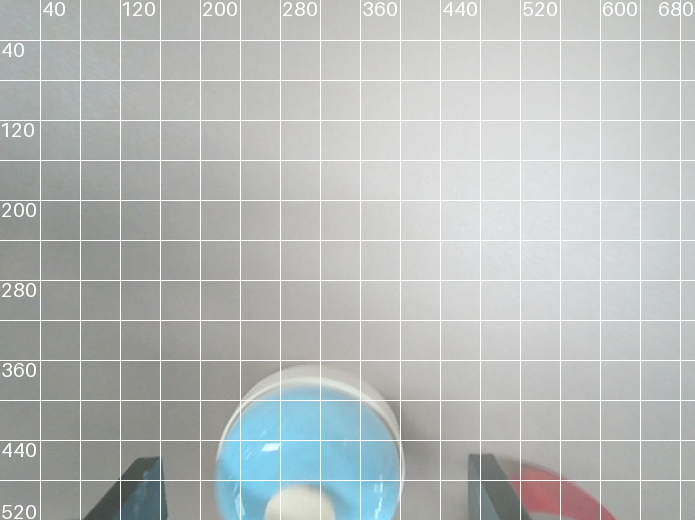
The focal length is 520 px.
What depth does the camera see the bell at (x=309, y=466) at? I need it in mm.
I'd say 144 millimeters.
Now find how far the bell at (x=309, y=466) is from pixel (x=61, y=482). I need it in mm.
106 millimeters
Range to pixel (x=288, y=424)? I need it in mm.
The camera is 151 millimeters from pixel (x=288, y=424).
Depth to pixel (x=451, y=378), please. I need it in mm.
180 millimeters from the camera.
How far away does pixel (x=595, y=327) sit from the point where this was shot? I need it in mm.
Maybe 177 millimeters.
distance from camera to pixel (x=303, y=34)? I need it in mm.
I'd say 172 millimeters.
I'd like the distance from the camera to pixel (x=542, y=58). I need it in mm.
170 millimeters.
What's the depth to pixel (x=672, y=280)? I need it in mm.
175 millimeters, roughly.
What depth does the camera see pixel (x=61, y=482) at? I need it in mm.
Estimated at 187 millimeters.
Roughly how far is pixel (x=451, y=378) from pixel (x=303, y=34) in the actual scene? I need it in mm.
Straight line: 127 millimeters.
